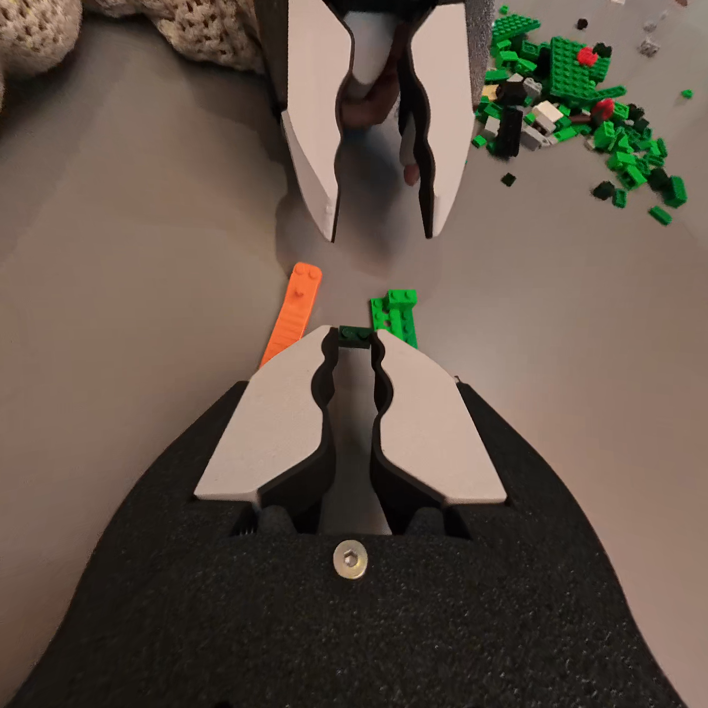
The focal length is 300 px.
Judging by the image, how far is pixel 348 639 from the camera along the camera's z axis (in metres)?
0.041

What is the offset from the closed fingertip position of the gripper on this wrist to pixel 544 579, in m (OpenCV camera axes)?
(0.032, 0.048, -0.093)

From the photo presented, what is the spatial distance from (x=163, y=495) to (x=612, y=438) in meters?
0.220

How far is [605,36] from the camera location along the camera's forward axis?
0.306 m

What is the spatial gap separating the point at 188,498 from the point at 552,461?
17.8 cm

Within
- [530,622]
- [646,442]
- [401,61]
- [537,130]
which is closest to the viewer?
[530,622]

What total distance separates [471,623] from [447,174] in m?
0.164

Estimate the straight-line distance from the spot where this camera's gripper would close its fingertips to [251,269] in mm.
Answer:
76

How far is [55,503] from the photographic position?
12.5 cm

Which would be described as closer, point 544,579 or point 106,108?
point 544,579

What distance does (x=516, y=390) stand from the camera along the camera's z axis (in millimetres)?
172

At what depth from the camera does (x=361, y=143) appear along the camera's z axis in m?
0.214

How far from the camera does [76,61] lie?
199 mm

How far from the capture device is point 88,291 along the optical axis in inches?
6.07

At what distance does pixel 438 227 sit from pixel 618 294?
0.149 m

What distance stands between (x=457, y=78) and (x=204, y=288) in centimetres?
15.9

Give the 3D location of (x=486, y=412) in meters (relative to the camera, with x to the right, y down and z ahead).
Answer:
(0.037, 0.016, 0.084)

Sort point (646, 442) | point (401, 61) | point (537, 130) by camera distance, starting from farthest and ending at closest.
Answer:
1. point (537, 130)
2. point (646, 442)
3. point (401, 61)

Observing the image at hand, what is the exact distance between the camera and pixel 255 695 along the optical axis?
3.7cm

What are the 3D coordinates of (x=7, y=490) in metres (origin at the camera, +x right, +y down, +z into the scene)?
(-0.145, 0.057, 0.124)

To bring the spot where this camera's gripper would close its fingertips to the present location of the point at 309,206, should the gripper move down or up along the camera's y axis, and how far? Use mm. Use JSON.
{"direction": "up", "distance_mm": 62}

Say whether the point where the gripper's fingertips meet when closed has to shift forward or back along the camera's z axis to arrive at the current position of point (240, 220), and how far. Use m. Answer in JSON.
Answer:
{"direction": "forward", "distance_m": 0.037}

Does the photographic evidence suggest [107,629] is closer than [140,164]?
Yes

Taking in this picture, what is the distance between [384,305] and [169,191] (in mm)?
147

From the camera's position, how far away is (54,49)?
6.75 inches

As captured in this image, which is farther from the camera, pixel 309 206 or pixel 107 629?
pixel 309 206

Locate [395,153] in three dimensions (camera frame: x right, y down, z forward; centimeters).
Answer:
(3.0, -14.5, 21.5)
